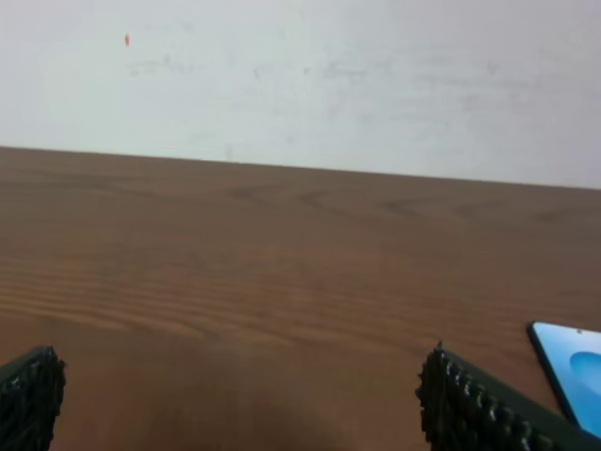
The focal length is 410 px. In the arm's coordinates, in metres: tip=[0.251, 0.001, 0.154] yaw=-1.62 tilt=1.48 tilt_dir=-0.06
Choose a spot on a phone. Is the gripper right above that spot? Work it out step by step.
Phone: pixel (591, 361)
Spot straight below the gripper: below the image
Error right in the image: about 0.272 m
Error up in the image: about 0.146 m
Image right, in the arm's axes = (cos(yaw), sin(yaw)) = (cos(-1.62), sin(-1.62)) = (-0.049, -0.999)
Image up, in the arm's axes = (-sin(yaw), cos(yaw)) = (0.999, -0.049)
Move = error right * image right + error up * image up = 0.272 * (-0.049, -0.999) + 0.146 * (0.999, -0.049) = (0.133, -0.279) m
Target = tip + move = (0.251, 0.001) + (0.133, -0.279) = (0.384, -0.278) m
Length of the move = sqrt(0.133^2 + (-0.279)^2) = 0.309 m
Lined up (within 0.02 m)? 0.309 >= 0.02, so no
